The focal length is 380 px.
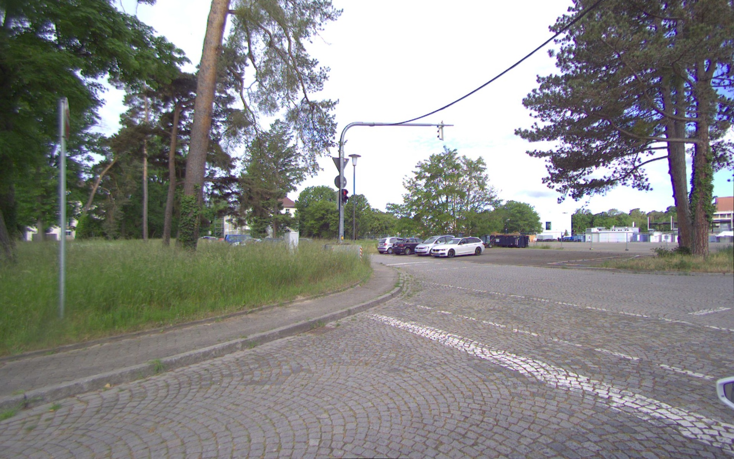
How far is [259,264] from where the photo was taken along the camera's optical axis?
875cm

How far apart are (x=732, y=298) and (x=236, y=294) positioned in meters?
10.9

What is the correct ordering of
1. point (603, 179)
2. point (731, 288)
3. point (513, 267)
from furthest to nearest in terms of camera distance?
point (603, 179) → point (513, 267) → point (731, 288)

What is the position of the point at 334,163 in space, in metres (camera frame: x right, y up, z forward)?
(-1.61, 2.98, 17.11)

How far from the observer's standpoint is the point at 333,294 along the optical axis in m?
9.34

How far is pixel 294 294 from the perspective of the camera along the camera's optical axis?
8485mm

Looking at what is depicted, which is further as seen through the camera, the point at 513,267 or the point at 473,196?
the point at 473,196

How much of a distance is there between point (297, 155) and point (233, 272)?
468cm

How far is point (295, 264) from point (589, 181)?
23.2 metres

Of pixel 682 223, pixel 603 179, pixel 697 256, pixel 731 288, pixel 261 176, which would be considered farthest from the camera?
pixel 603 179

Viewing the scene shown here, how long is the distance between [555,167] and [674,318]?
19.5 metres

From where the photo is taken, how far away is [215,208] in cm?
2916

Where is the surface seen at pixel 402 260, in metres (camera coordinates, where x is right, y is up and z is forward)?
(1.89, -1.57, 21.77)

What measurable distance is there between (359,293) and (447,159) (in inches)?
1260

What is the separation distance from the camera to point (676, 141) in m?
21.2

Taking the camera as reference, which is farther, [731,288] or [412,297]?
[731,288]

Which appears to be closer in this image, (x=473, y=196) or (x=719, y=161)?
(x=719, y=161)

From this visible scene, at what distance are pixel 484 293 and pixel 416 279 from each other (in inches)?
135

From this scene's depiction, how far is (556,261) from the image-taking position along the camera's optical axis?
20228 millimetres

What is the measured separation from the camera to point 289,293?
8449mm

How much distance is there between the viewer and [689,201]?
63.3ft

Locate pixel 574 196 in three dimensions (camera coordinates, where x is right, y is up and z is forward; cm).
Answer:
(1395, 232, 2562)

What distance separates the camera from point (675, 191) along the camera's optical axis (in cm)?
2046
